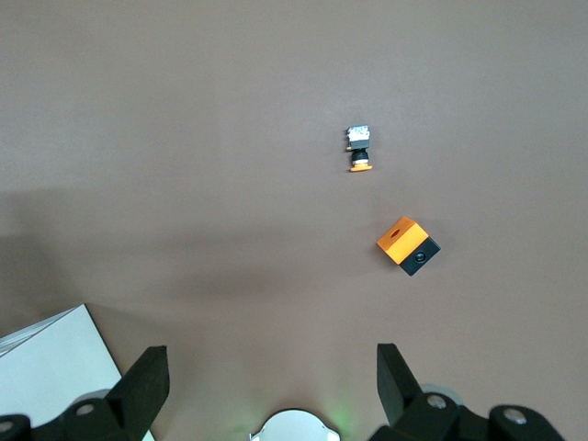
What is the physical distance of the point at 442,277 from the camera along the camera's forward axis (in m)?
0.683

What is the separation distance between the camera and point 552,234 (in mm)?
666

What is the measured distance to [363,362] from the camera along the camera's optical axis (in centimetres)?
71.4

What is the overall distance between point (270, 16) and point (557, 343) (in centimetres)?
82.6

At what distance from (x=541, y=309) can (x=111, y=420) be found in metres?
0.804

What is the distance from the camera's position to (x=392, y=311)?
696mm

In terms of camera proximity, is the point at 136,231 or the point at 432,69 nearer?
the point at 432,69

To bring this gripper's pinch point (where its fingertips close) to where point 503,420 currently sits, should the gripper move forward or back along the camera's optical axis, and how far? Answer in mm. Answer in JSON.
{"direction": "back", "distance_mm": 69}

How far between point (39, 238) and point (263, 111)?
1.619 feet

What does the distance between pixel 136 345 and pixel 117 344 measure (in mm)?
39

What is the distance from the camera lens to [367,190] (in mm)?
657

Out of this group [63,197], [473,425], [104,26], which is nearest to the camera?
[473,425]

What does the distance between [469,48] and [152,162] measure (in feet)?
1.970

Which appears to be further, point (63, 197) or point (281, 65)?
point (63, 197)

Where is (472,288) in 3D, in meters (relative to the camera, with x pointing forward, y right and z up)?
(0.686, 0.343, -0.130)

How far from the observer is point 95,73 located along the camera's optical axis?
24.78 inches

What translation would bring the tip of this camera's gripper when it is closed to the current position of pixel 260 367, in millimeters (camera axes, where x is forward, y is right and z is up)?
(555, -62, -234)

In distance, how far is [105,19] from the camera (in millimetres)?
615

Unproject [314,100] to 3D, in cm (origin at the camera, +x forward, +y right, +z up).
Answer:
(63.2, 3.3, 21.6)

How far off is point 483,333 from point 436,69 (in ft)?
1.677

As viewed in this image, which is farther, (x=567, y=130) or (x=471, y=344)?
(x=471, y=344)

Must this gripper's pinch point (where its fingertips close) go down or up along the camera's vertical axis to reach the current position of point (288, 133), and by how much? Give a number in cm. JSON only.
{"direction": "up", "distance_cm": 21.9}

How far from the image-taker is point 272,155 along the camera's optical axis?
0.649 metres

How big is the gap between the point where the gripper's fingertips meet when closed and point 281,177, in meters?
0.512

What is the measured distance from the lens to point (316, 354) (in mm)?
713

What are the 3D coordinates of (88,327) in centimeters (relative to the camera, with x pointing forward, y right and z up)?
(68.0, -40.0, -20.4)

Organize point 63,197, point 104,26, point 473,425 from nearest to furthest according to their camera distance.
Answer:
point 473,425 < point 104,26 < point 63,197
